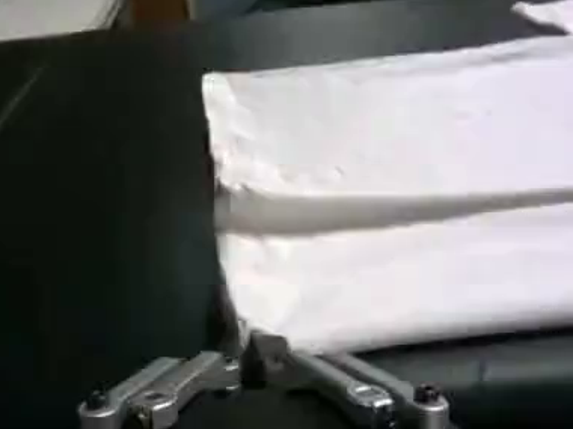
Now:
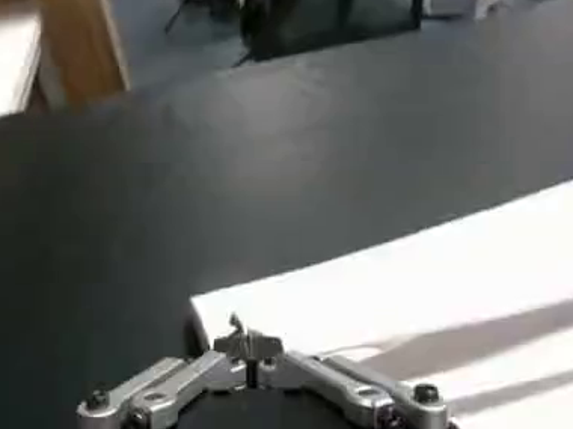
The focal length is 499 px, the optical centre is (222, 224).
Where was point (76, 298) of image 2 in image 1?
[120, 140]
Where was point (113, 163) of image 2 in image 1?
[168, 64]
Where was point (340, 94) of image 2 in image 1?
[375, 29]
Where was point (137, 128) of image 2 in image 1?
[194, 43]
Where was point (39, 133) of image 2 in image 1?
[112, 42]
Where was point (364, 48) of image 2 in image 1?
out of view
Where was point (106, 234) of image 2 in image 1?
[152, 105]
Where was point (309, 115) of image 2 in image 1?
[344, 41]
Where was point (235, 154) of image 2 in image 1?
[272, 63]
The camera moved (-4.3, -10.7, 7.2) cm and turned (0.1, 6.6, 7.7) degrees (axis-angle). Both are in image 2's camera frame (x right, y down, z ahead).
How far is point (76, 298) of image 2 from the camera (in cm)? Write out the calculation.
Match in image 1: (120, 140)
Lens distortion: small
Without the rotation = (120, 140) rotated by (-0.1, -6.6, -7.7) degrees = (48, 157)
Shift in y = 157 - 298 = -141 px
Pixels from centre = 157 - 224 = -67 px
Depth = (focal length × move down - pixels from centre × move ahead) / shift = (499 × (-10.7) - (-67) × 7.2) / (-141) = (-5339.3 - (-482.4)) / (-141) = -4856.9 / (-141) = 34.4 cm
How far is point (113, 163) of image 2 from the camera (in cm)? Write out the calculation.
Match in image 1: (168, 64)
Lens distortion: small
Without the rotation = (168, 64) rotated by (-0.1, -6.6, -7.7) degrees = (87, 74)
Shift in y = 74 - 163 = -89 px
Pixels from centre = 74 - 224 = -150 px
Depth = (focal length × move down - pixels from centre × move ahead) / shift = (499 × (-10.7) - (-150) × 7.2) / (-89) = (-5339.3 - (-1080)) / (-89) = -4259.3 / (-89) = 47.9 cm
